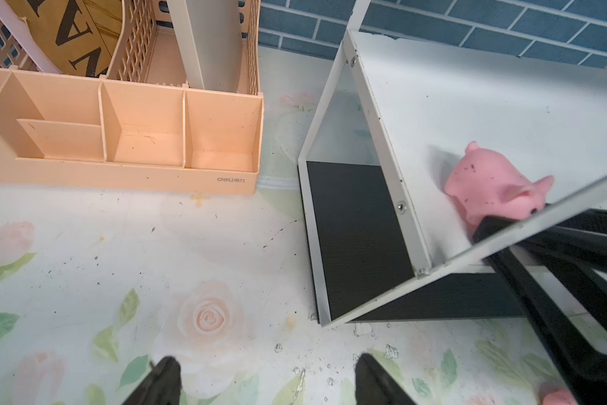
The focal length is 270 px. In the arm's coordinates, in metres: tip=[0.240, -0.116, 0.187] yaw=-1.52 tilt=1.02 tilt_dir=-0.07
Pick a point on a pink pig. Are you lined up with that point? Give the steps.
Pink pig: at (488, 186)
Going straight down, the gripper lands at: (229, 372)
Offset right in the image ≈ 0.109 m
Offset up in the image ≈ 0.071 m
Image right, in the arm's axes = (cos(yaw), sin(yaw)) = (cos(-1.52), sin(-1.52)) = (0.051, -0.999)
Image up, in the arm's axes = (-sin(yaw), cos(yaw)) = (0.999, 0.051)
Move = offset right × image right + offset up × image up = 0.109 × (0.051, -0.999) + 0.071 × (0.999, 0.051) = (0.076, -0.105) m
Target = tip + move = (0.240, -0.116) + (0.076, -0.105) = (0.316, -0.221) m
Length of the move = √(0.076² + (-0.105)²) = 0.130 m
Lined up (within 0.02 m)? 0.130 ≥ 0.02, so no
